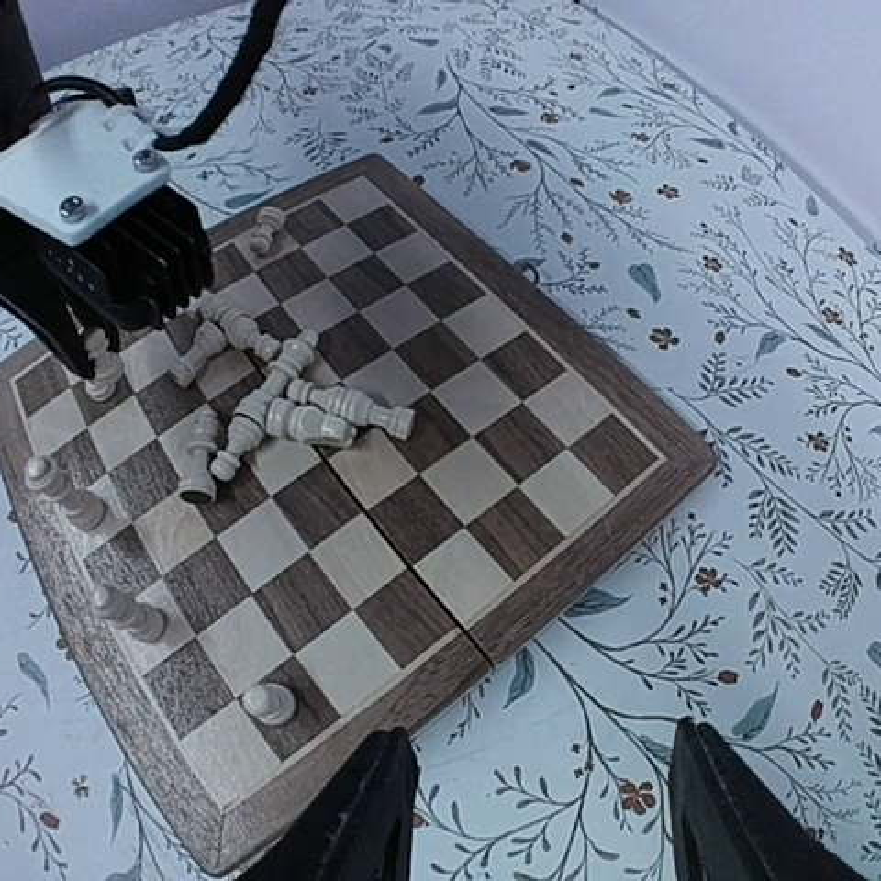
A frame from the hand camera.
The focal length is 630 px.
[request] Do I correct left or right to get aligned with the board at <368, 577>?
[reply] Left
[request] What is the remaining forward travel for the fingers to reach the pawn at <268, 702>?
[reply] 8.2 centimetres
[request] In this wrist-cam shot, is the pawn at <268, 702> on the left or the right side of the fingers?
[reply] Left
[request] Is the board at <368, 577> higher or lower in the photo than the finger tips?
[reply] Higher
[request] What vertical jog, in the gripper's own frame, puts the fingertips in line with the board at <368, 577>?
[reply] Down: 6.5 centimetres
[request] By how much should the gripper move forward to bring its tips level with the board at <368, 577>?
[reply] 13.1 centimetres
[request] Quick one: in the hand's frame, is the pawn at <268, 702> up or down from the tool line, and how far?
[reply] Down: 9.0 centimetres
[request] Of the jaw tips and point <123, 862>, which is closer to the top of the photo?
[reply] The jaw tips
